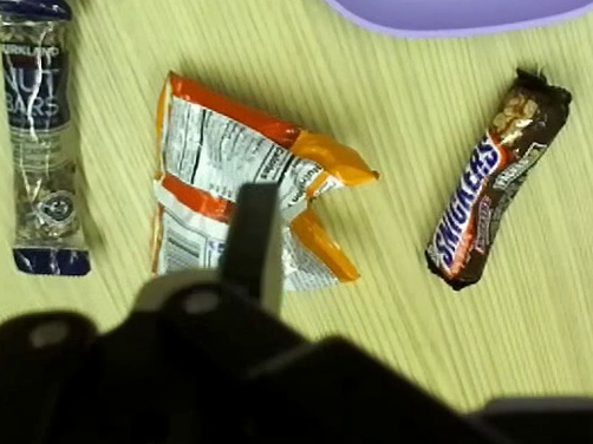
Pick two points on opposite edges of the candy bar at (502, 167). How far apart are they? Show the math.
True size ≈ 12.0 cm
Endpoints: (441, 279), (548, 83)
Apparent size = √((548 − 441)² + (279 − 83)²) = 223 px
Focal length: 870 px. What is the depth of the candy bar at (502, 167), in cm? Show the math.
Depth = focal length × true size ÷ apparent size = 870 × 12.0 ÷ 223 = 46.8 cm
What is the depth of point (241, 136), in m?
0.433
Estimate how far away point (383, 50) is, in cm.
46.2
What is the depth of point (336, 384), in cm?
9.2
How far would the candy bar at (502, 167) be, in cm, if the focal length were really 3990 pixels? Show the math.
Depth = focal length × true size ÷ apparent size = 3990 × 12.0 ÷ 223 = 214.7 cm
